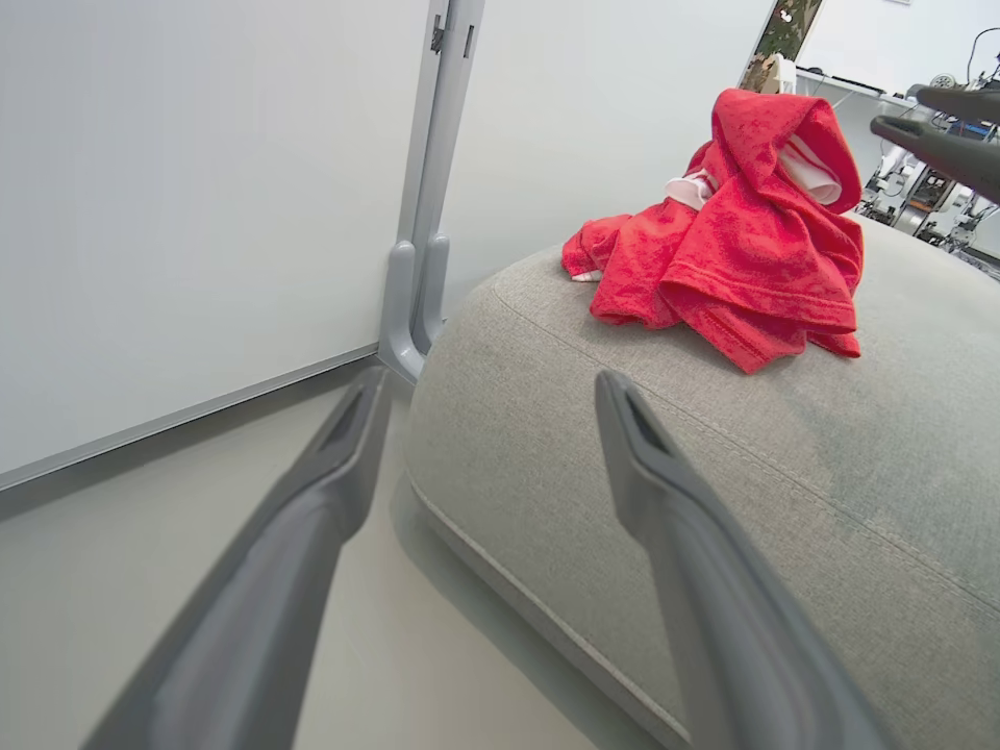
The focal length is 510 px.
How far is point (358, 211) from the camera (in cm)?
60.5
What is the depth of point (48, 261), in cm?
39.4
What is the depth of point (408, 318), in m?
0.747
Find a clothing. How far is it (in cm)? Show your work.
Location: (733, 261)
Endpoints: (584, 225), (860, 235)
Span in pixels = sqrt((860 - 584)^2 + (235 - 225)^2) = 276 px
True span: about 20.0 cm
Distance from the camera = focal length * true span / span in pixels = 510 * 20.0 / 276 = 37.0 cm
